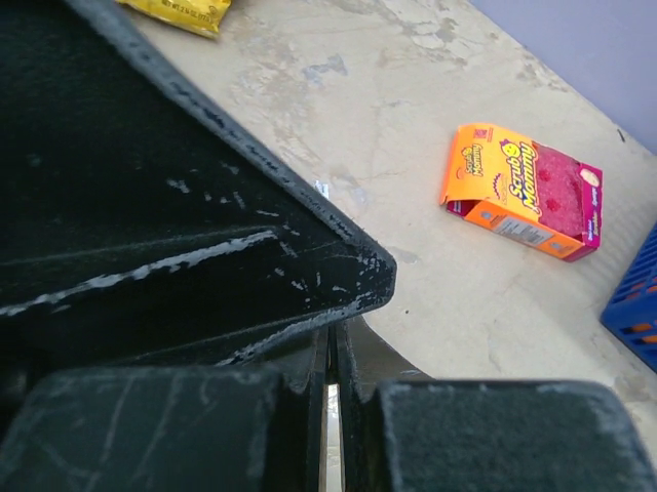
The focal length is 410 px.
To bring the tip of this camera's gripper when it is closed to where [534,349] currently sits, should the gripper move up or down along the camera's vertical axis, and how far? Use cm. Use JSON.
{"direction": "down", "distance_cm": 7.7}

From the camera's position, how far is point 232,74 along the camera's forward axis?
0.44 m

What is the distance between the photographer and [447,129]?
0.47 meters

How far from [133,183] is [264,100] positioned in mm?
405

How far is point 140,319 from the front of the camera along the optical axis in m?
0.07

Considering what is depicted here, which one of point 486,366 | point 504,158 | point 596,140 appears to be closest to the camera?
point 486,366

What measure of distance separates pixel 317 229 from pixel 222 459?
55mm

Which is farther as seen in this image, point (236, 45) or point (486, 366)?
point (236, 45)

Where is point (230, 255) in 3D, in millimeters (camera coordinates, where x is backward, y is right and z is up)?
(-73, -19, -1)

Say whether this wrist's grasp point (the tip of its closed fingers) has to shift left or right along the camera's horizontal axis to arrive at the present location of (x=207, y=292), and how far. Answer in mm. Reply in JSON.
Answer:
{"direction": "left", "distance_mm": 22}

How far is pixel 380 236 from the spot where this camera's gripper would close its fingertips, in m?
0.26

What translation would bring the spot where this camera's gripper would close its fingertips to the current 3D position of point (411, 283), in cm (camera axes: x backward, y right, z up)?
(-24.3, 7.3, -1.2)

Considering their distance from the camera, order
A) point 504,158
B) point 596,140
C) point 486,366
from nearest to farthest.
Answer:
point 486,366
point 504,158
point 596,140

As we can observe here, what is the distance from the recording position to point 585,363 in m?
0.40

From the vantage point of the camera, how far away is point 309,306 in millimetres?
88

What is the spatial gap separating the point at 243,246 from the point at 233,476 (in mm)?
48

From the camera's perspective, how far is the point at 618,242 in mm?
463

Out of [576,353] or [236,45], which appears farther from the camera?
[236,45]

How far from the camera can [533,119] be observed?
1.664 feet

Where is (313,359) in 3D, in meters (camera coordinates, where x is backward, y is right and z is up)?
(-0.085, -0.005, -0.023)

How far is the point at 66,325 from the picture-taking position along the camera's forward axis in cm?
6.4

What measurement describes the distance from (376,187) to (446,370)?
7.64 inches

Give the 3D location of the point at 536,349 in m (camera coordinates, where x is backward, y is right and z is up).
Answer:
(-0.394, 0.196, -0.095)

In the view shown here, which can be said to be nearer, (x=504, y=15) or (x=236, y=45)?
(x=236, y=45)

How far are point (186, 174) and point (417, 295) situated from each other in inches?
13.58

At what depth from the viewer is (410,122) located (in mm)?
464

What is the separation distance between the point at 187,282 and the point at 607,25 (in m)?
0.60
